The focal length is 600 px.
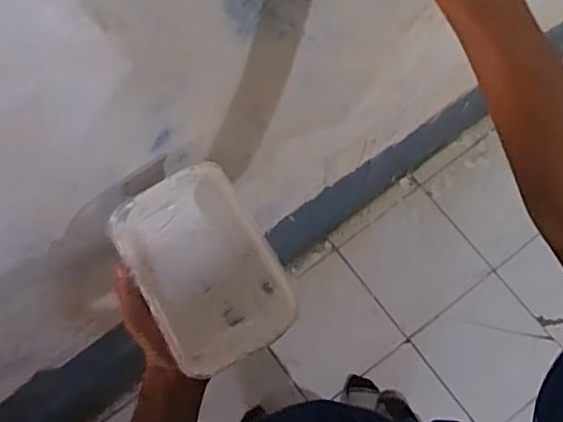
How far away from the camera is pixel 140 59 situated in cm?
44.4

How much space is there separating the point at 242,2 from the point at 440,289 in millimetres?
1344

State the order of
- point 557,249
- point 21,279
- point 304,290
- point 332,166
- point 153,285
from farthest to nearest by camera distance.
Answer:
point 304,290 > point 332,166 > point 21,279 > point 153,285 > point 557,249

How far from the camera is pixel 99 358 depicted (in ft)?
3.493

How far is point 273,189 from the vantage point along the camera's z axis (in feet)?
3.026

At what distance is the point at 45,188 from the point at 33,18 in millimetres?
198

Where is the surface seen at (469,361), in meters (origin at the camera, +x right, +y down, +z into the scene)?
(0.495, 0.398, 1.589)

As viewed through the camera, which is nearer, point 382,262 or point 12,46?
point 12,46

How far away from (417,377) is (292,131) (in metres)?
0.986

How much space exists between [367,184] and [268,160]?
0.940 meters

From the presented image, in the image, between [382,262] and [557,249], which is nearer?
[557,249]

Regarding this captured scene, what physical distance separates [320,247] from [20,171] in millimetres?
1273

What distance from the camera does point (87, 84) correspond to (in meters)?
0.433

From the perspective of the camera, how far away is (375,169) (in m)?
1.718

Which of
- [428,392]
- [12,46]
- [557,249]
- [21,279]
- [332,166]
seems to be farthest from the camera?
[428,392]

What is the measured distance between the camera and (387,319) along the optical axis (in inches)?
65.35

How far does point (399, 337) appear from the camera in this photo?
164.2 centimetres

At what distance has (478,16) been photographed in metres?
0.379

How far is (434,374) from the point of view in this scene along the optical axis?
60.37 inches

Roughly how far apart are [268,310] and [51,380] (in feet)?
1.992

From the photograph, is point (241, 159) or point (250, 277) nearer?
point (250, 277)

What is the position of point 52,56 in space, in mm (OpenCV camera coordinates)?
(-146, -99, 384)

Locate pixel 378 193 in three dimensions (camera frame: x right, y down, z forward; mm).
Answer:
(280, -50, 1740)
